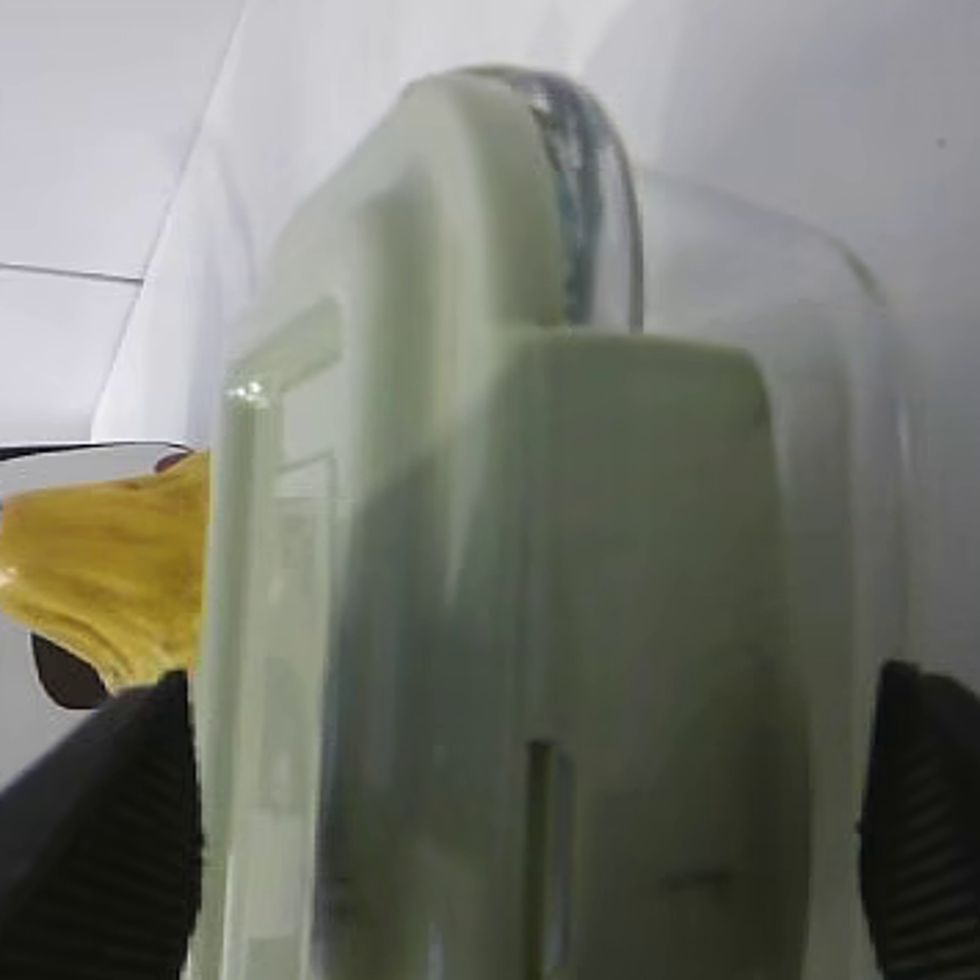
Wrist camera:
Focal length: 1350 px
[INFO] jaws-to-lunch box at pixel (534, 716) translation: 0cm right, 1cm up, 1cm back
